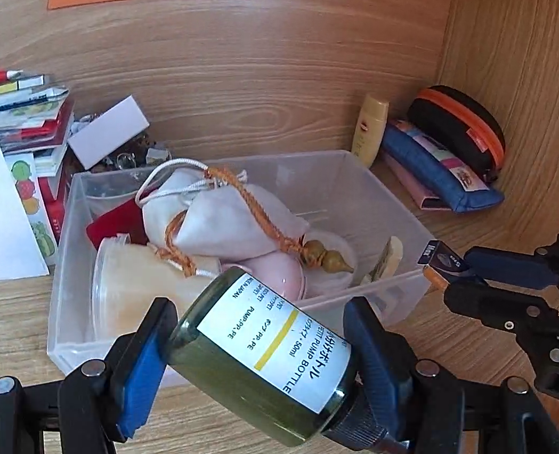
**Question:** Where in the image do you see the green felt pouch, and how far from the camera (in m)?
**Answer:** I'd need a view that shows the green felt pouch, and this one doesn't.

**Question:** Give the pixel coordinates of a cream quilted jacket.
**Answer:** I don't see a cream quilted jacket.

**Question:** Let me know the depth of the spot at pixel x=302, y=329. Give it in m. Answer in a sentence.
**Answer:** I'd say 0.09 m.

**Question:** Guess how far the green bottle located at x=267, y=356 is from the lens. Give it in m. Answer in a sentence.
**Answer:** The green bottle located at x=267, y=356 sits about 0.08 m away.

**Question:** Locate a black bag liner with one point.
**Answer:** I don't see the black bag liner anywhere in the frame.

